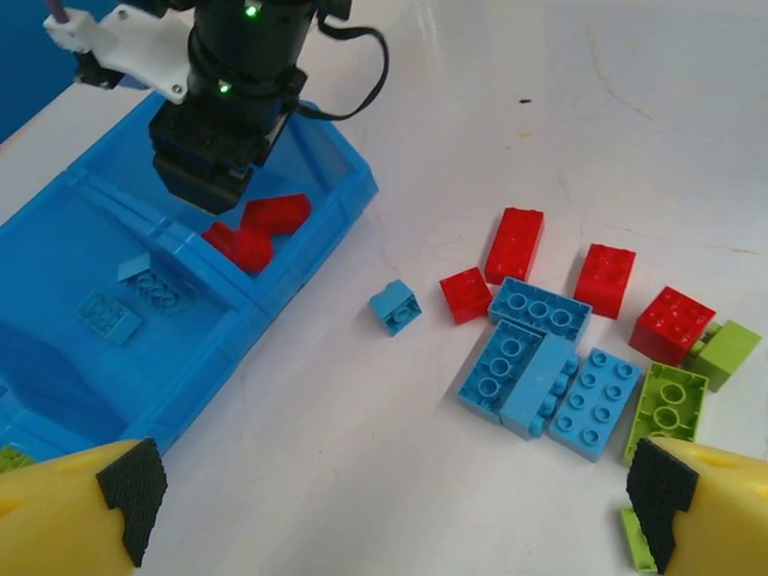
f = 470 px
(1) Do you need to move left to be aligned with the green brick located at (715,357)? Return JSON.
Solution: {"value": false}
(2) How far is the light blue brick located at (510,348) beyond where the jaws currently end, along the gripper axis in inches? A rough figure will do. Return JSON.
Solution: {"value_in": 8}
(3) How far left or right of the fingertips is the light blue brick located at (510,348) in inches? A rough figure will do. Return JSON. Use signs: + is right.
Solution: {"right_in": 3}
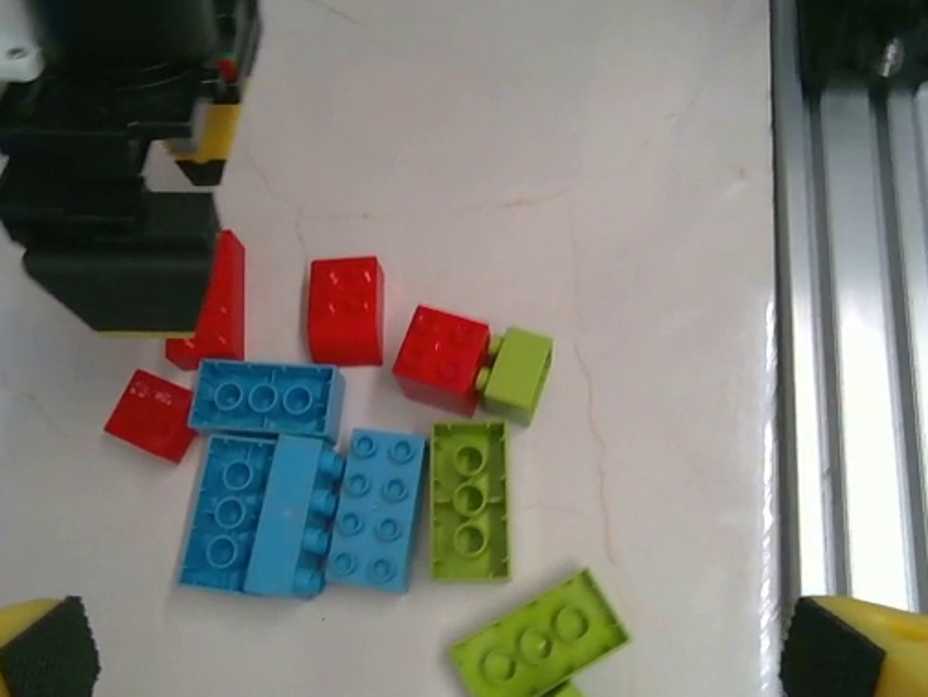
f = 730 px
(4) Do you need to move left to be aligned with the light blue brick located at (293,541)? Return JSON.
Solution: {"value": true}
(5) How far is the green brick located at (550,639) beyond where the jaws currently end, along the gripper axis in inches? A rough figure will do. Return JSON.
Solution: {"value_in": 5}
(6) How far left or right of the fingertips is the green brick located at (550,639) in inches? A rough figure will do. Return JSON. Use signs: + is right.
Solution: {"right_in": 2}
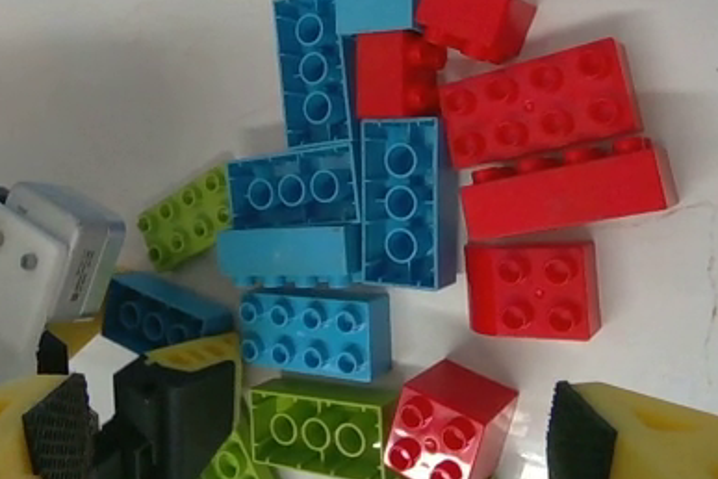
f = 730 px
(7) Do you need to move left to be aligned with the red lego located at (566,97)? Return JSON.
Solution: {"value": false}
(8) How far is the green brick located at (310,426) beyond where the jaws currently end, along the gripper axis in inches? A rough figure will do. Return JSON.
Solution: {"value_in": 6}
